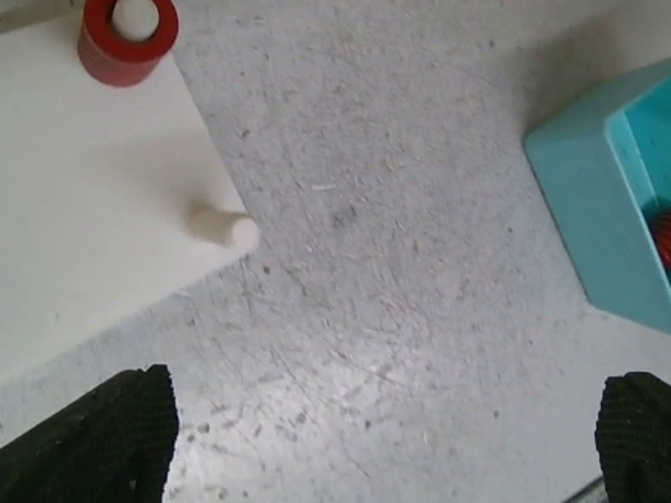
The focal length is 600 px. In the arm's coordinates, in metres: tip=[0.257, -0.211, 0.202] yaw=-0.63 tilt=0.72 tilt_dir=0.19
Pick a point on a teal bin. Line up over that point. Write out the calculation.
Teal bin: at (648, 144)
Spot straight below the gripper: (172, 294)
Gap right in the picture ≈ 0.304 m
Gap up in the picture ≈ 0.084 m
Picture right, in the arm's axes = (cos(yaw), sin(yaw)) = (cos(-0.63), sin(-0.63)) = (0.808, -0.589)
Picture up, in the arm's axes = (-sin(yaw), cos(yaw)) = (0.589, 0.808)
Move = gap right * picture right + gap up * picture up = 0.304 * (0.808, -0.589) + 0.084 * (0.589, 0.808) = (0.295, -0.111) m
Goal = tip + move = (0.257, -0.211) + (0.295, -0.111) = (0.552, -0.322) m
Length of the move = sqrt(0.295^2 + (-0.111)^2) = 0.315 m
Lined up before the move (within 0.02 m)? 0.315 >= 0.02, so no
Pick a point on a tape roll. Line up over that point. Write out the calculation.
Tape roll: at (116, 60)
Spot straight below the gripper: (172, 294)
Gap right in the picture ≈ -0.030 m
Gap up in the picture ≈ 0.086 m
Picture right, in the arm's axes = (cos(yaw), sin(yaw)) = (cos(-0.63), sin(-0.63)) = (0.808, -0.589)
Picture up, in the arm's axes = (-sin(yaw), cos(yaw)) = (0.589, 0.808)
Move = gap right * picture right + gap up * picture up = -0.030 * (0.808, -0.589) + 0.086 * (0.589, 0.808) = (0.026, 0.087) m
Goal = tip + move = (0.257, -0.211) + (0.026, 0.087) = (0.283, -0.124) m
Length of the move = sqrt(0.026^2 + 0.087^2) = 0.091 m
Lined up before the move (within 0.02 m)? 0.091 >= 0.02, so no
